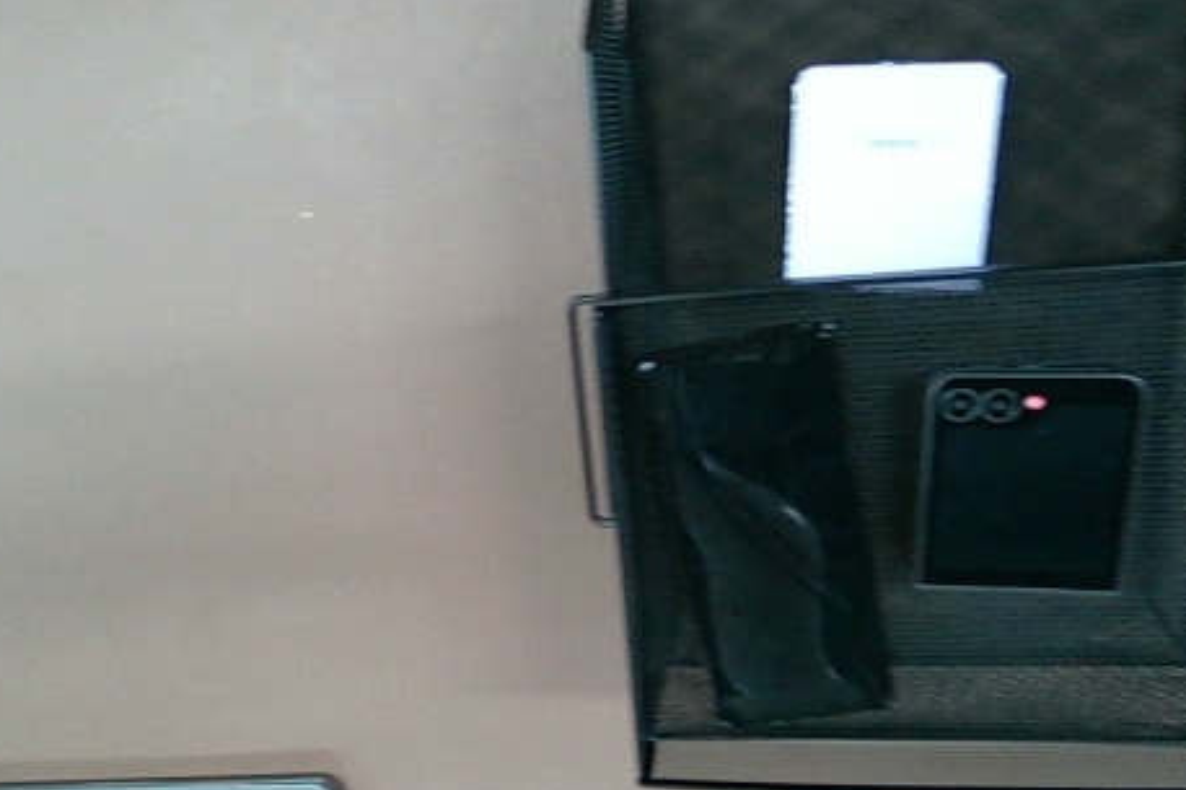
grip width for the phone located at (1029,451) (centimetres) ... 7.1
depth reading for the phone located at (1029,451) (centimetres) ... 35.2
